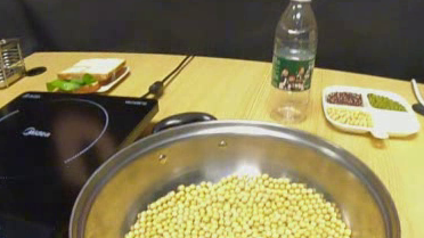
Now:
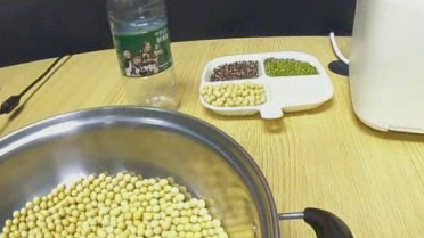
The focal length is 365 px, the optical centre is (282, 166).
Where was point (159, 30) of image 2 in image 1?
[310, 60]
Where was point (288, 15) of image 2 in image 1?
[381, 57]
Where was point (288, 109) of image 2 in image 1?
[391, 135]
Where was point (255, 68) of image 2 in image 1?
[360, 99]
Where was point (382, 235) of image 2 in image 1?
out of view
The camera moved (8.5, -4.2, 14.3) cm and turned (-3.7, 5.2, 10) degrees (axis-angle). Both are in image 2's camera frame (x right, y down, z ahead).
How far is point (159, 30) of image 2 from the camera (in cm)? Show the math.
Same point in image 1: (310, 60)
Lens distortion: too large to triangulate
Depth ≈ 32.4 cm
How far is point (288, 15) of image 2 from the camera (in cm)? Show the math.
Same point in image 1: (381, 57)
Lens distortion: too large to triangulate
Depth ≈ 61.7 cm
